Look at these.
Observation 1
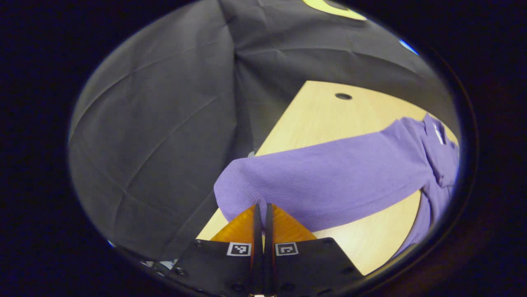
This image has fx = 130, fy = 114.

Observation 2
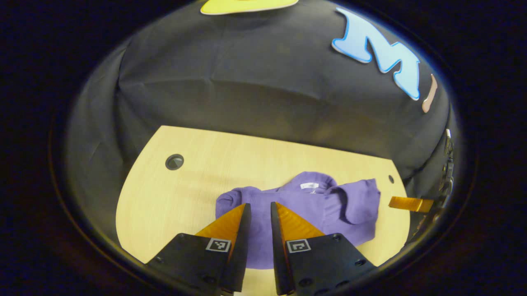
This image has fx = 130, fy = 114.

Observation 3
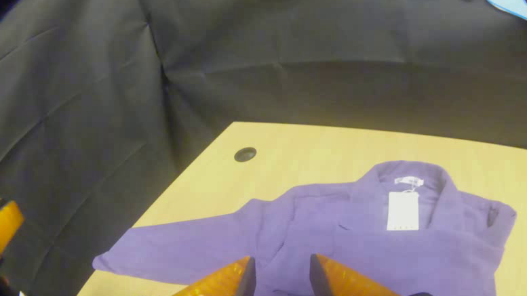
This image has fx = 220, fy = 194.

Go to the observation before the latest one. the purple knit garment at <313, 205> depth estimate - 24.6 cm
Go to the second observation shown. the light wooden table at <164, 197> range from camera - 23.5 cm
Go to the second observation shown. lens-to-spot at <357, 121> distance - 37.8 cm
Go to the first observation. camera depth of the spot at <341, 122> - 27.5 cm
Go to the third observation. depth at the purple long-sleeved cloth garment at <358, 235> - 24.6 cm
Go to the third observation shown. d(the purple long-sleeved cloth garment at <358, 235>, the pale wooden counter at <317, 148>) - 26.5 cm
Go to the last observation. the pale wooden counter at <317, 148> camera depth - 47.5 cm
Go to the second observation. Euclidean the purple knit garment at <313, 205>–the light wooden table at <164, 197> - 34.8 cm
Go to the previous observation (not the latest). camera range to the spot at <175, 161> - 31.8 cm
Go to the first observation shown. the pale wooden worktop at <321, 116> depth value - 30.9 cm
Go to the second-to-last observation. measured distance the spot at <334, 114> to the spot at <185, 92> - 49.7 cm
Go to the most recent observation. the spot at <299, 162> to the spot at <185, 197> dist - 25.5 cm
